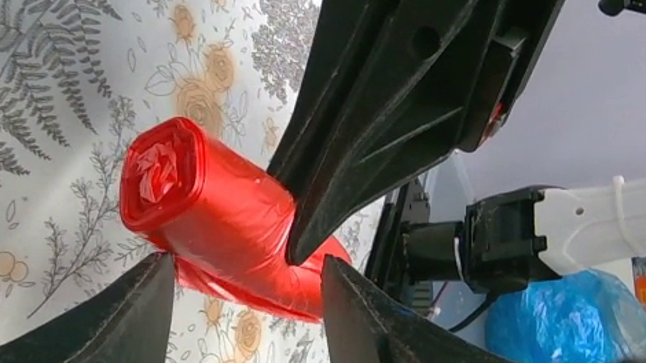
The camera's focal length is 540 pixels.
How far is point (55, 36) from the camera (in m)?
0.252
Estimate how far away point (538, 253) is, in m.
0.464
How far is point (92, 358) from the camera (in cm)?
7.6
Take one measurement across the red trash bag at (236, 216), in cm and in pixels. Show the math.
Real size ≈ 4.3 cm
Edges: (188, 286), (266, 173)
Apparent size = √((266 − 188)² + (286 − 173)²) = 137 px
